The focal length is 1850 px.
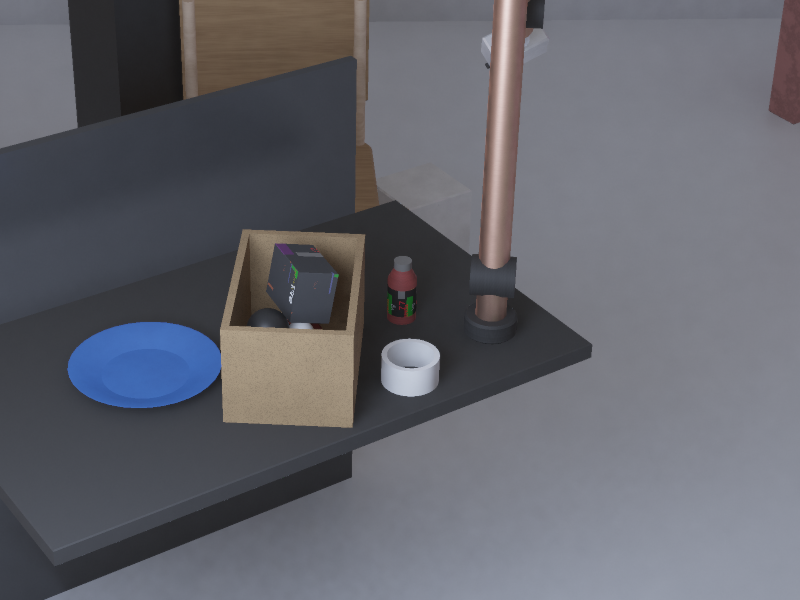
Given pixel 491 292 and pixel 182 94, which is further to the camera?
pixel 182 94

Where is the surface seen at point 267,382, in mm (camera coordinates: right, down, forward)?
(-201, 125, 2811)

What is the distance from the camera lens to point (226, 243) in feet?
11.405

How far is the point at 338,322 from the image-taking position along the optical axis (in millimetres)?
3092

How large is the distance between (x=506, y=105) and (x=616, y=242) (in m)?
1.998

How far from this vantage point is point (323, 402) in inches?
111.29

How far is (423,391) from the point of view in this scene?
2925mm

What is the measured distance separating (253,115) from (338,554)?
37.32 inches

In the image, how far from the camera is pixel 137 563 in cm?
372.3

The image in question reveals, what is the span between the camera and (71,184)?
321.4 cm

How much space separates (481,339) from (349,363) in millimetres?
338

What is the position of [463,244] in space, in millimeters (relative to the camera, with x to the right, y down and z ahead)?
(160, -139, 4649)

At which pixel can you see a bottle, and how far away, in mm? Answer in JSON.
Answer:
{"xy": [402, 292], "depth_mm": 3065}

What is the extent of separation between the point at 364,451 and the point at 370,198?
556mm

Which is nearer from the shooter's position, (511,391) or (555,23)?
(511,391)

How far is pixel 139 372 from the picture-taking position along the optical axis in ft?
9.697

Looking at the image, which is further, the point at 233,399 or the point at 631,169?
the point at 631,169

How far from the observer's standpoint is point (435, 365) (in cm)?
291.8
